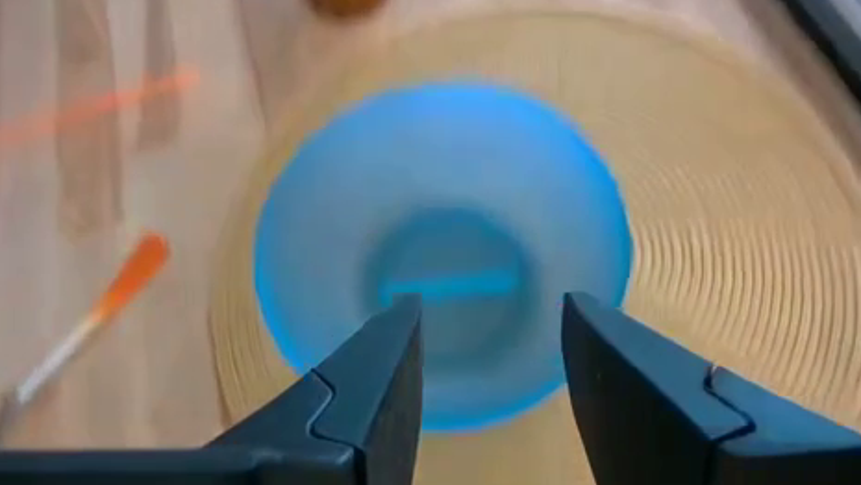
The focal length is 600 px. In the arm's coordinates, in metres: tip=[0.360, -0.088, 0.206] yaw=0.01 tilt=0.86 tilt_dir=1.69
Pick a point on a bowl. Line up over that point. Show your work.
Bowl: pixel (437, 254)
Going straight down, the gripper lands at: (529, 465)
Offset right in the picture ≈ -0.046 m
Offset up in the picture ≈ 0.113 m
Picture right, in the arm's axes = (cos(yaw), sin(yaw)) = (cos(0.01), sin(0.01)) = (1.000, 0.010)
Picture up, in the arm's axes = (-sin(yaw), cos(yaw)) = (-0.010, 1.000)
Move = offset right × picture right + offset up × picture up = -0.046 × (1.000, 0.010) + 0.113 × (-0.010, 1.000) = (-0.047, 0.113) m
New position = tip + move = (0.360, -0.088) + (-0.047, 0.113) = (0.313, 0.025) m
Distance to move = √((-0.047)² + 0.113²) = 0.122 m
Lined up to begin with (within 0.02 m)? 0.122 ≥ 0.02, so no
